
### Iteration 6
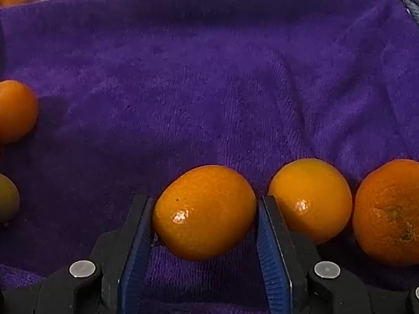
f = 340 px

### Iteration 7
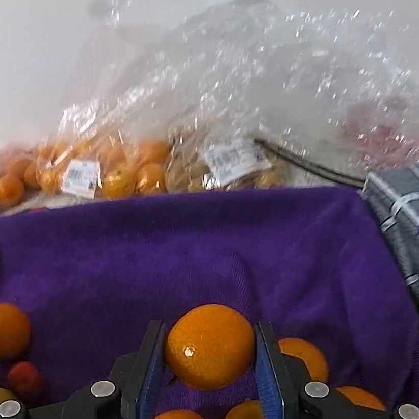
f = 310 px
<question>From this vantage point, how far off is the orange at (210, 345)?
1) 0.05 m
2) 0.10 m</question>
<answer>2</answer>
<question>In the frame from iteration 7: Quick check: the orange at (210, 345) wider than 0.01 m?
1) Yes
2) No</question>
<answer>1</answer>
